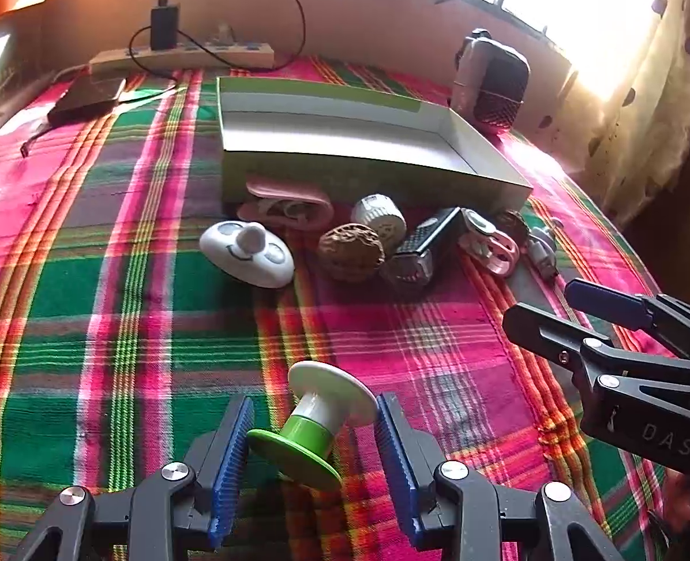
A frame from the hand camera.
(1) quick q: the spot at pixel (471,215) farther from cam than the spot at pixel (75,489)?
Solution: Yes.
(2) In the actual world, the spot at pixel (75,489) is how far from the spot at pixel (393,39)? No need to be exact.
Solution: 70 cm.
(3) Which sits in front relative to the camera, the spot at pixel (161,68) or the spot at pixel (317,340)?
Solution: The spot at pixel (317,340).
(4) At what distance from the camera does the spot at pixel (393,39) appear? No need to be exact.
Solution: 53 cm.
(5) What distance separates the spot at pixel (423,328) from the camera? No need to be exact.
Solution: 17 cm.
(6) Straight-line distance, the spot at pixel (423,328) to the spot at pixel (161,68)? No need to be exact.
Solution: 45 cm.
